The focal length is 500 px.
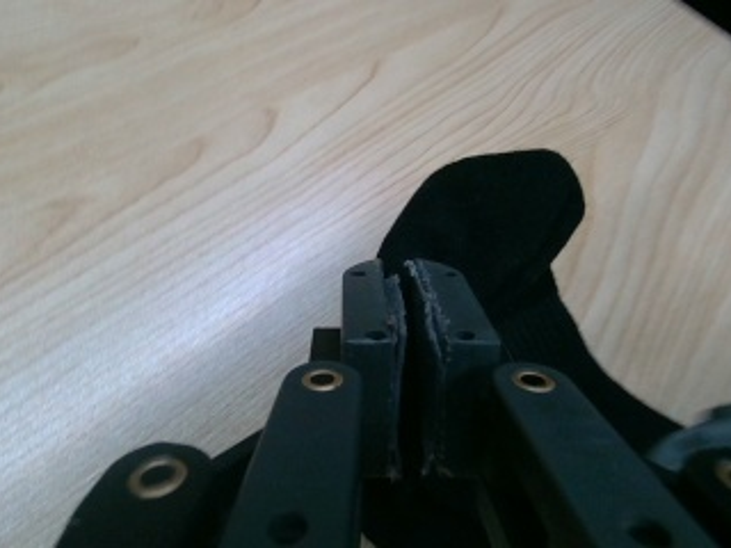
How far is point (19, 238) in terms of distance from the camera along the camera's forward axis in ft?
0.458

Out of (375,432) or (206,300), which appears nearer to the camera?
(375,432)

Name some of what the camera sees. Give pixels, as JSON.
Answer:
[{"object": "sock", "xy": [499, 211]}]

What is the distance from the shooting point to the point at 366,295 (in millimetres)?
94

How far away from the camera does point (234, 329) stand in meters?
0.145

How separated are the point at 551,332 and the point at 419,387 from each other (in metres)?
0.102

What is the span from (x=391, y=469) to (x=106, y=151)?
14.4 centimetres

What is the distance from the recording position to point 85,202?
15.2 cm

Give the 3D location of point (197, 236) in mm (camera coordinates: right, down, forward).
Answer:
(-54, -12, 157)

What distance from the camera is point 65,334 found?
5.12 inches

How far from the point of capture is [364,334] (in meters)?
0.081

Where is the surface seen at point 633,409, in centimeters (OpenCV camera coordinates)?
(8.9, 4.5, 16.6)

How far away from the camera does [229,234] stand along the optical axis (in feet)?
0.527

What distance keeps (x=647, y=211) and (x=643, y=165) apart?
0.032 metres

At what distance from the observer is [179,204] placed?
0.161m

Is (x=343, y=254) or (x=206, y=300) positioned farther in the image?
(x=343, y=254)

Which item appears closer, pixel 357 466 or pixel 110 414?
pixel 357 466

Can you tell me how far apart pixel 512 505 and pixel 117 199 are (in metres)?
0.143
